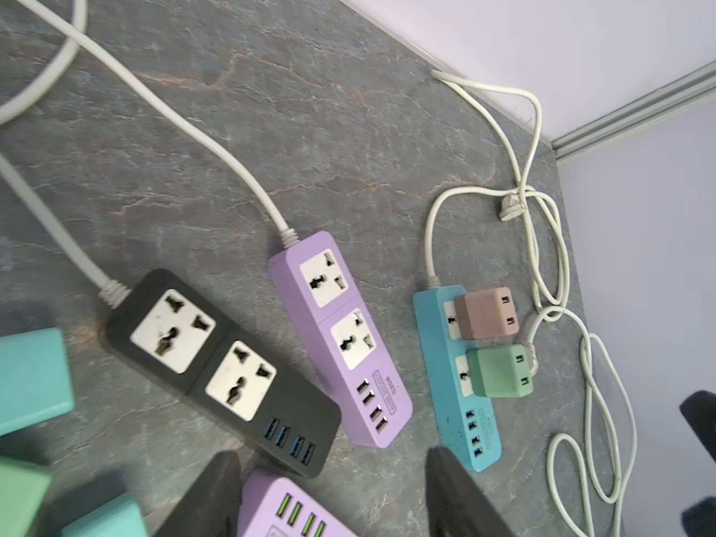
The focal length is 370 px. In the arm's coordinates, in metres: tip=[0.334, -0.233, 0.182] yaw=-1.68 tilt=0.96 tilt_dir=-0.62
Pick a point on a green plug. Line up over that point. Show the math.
Green plug: pixel (502, 370)
Going straight down, the gripper lands at: (164, 432)
Offset right in the picture ≈ 0.259 m
Offset up in the picture ≈ 0.038 m
Picture right, in the arm's axes = (cos(yaw), sin(yaw)) = (cos(-1.68), sin(-1.68)) = (-0.109, -0.994)
Picture up, in the arm's axes = (-sin(yaw), cos(yaw)) = (0.994, -0.109)
Move = offset right × picture right + offset up × picture up = 0.259 × (-0.109, -0.994) + 0.038 × (0.994, -0.109) = (0.010, -0.262) m
New position = tip + move = (0.334, -0.233) + (0.010, -0.262) = (0.344, -0.495) m
Length of the move = √(0.010² + (-0.262)²) = 0.262 m
Lined up to begin with (within 0.02 m)? 0.262 ≥ 0.02, so no
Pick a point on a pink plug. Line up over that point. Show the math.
Pink plug: pixel (483, 314)
Going straight down, the gripper lands at: (164, 432)
Offset right in the picture ≈ 0.248 m
Offset up in the picture ≈ 0.086 m
Picture right, in the arm's axes = (cos(yaw), sin(yaw)) = (cos(-1.68), sin(-1.68)) = (-0.109, -0.994)
Picture up, in the arm's axes = (-sin(yaw), cos(yaw)) = (0.994, -0.109)
Move = offset right × picture right + offset up × picture up = 0.248 × (-0.109, -0.994) + 0.086 × (0.994, -0.109) = (0.058, -0.256) m
New position = tip + move = (0.334, -0.233) + (0.058, -0.256) = (0.392, -0.489) m
Length of the move = √(0.058² + (-0.256)²) = 0.262 m
Lined up to begin with (within 0.02 m)? 0.262 ≥ 0.02, so no
